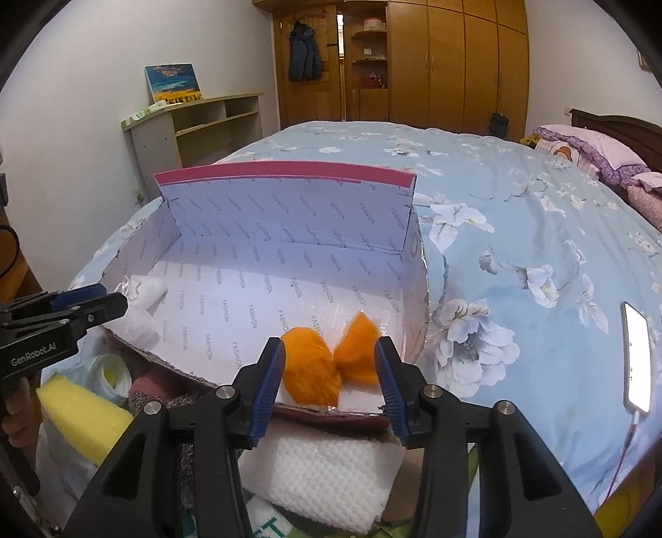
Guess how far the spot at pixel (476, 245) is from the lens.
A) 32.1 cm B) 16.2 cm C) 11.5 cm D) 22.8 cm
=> D) 22.8 cm
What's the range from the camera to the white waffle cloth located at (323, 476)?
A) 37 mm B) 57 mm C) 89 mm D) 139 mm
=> C) 89 mm
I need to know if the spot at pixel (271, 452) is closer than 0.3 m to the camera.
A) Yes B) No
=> A) Yes
